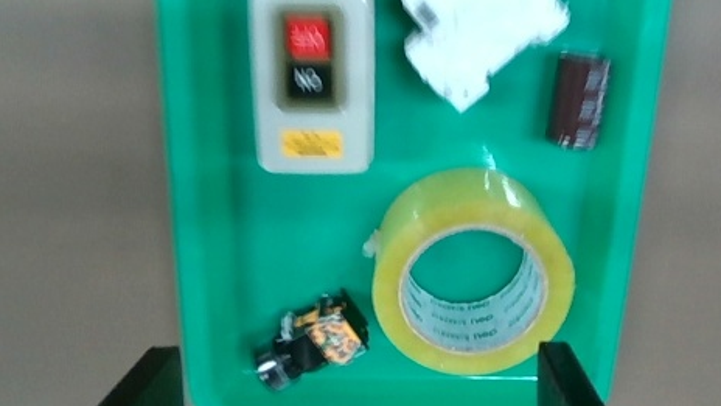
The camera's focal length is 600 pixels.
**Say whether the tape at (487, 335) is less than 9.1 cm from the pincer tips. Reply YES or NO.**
NO.

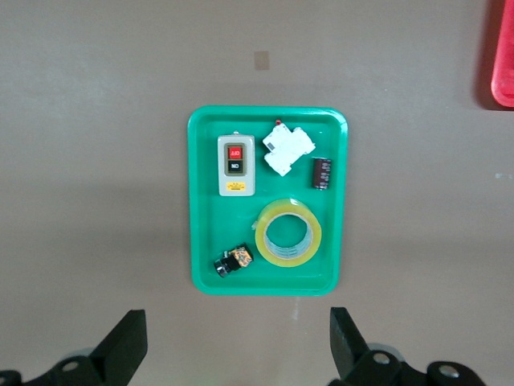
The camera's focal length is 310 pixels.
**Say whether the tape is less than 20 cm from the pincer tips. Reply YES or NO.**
NO.

